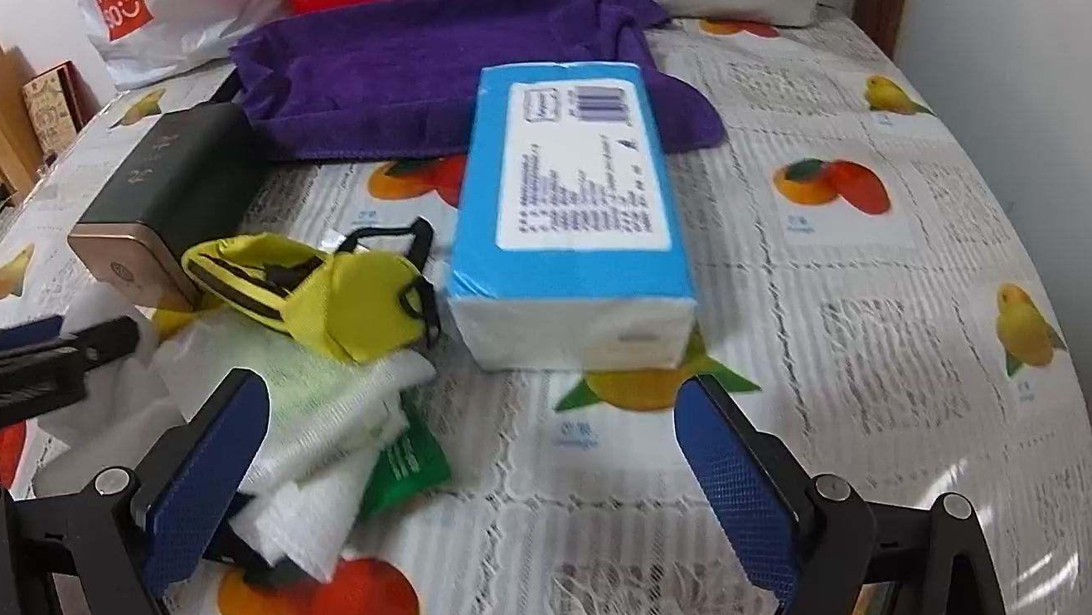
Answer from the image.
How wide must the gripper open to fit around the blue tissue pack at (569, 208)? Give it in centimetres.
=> 9
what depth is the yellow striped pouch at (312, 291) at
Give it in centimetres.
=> 16
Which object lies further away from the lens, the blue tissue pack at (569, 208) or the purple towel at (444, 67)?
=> purple towel
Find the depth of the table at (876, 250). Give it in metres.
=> 0.22
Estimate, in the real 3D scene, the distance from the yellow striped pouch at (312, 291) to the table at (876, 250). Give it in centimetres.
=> 28
